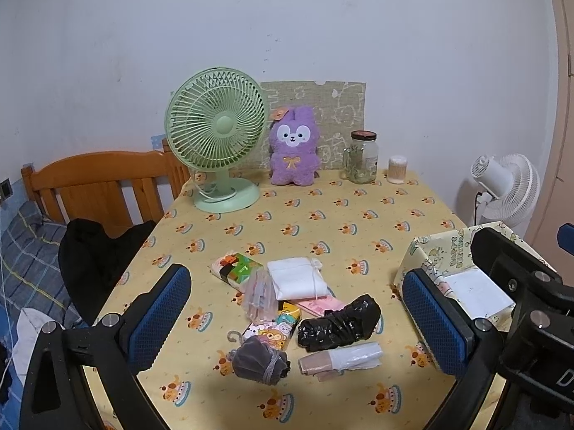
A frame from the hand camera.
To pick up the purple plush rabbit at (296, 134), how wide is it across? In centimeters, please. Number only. 12.4
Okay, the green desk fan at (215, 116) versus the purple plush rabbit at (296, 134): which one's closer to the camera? green desk fan
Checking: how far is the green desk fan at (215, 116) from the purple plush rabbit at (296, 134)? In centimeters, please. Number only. 27.8
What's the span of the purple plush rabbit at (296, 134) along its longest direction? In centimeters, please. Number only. 22.2
